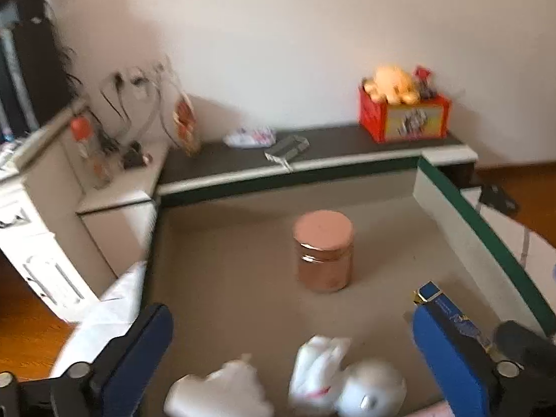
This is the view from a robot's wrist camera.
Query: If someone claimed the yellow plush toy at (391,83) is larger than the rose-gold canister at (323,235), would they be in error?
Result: no
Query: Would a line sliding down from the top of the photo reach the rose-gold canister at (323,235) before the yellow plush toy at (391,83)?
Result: no
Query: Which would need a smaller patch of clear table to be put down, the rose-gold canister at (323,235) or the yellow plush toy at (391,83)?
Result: the rose-gold canister
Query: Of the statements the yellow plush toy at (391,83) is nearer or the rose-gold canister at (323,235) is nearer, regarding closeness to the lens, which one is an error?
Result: the yellow plush toy is nearer
